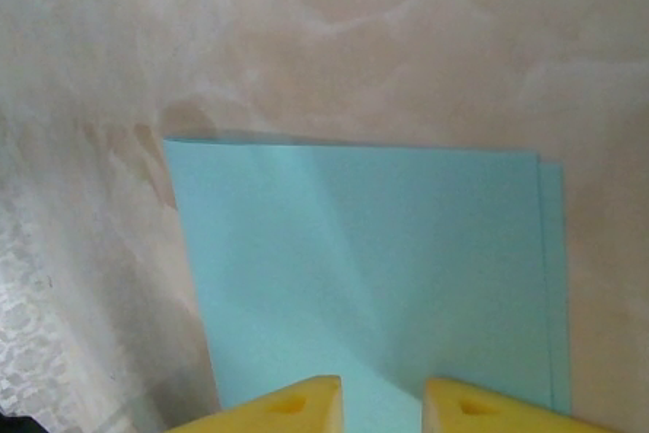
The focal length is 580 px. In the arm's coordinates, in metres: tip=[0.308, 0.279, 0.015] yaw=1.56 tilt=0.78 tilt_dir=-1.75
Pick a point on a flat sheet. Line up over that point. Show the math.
Flat sheet: pixel (372, 255)
Going straight down, the gripper lands at: (407, 391)
Error right in the picture ≈ -0.007 m
Error up in the picture ≈ 0.023 m
Picture right, in the arm's axes = (cos(yaw), sin(yaw)) = (cos(1.56), sin(1.56)) = (0.011, 1.000)
Picture up, in the arm's axes = (-sin(yaw), cos(yaw)) = (-1.000, 0.011)
Move = error right × picture right + error up × picture up = -0.007 × (0.011, 1.000) + 0.023 × (-1.000, 0.011) = (-0.023, -0.007) m
Target = tip + move = (0.308, 0.279) + (-0.023, -0.007) = (0.285, 0.272) m
Length of the move = √((-0.023)² + (-0.007)²) = 0.024 m
Lined up already (within 0.02 m)? 0.024 ≥ 0.02, so no
